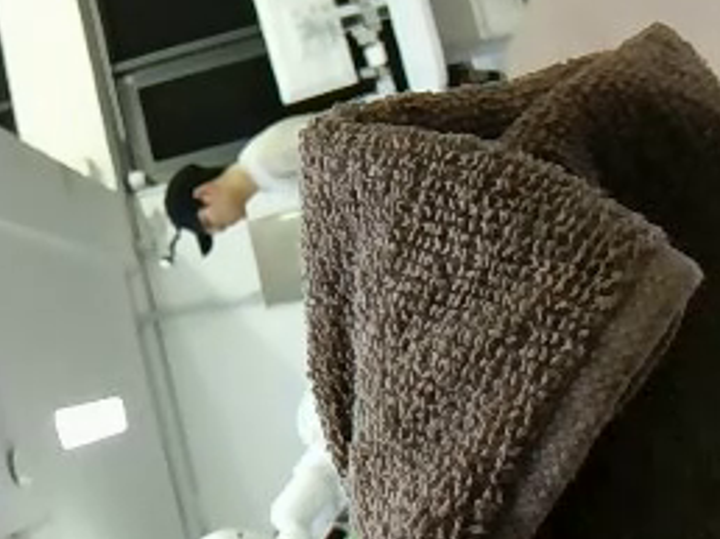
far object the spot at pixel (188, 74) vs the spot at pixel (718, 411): spot at pixel (188, 74)
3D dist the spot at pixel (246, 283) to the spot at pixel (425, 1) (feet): 13
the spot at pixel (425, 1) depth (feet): 6
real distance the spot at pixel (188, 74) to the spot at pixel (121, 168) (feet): 2
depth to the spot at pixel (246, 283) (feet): 19
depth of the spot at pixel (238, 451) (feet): 19
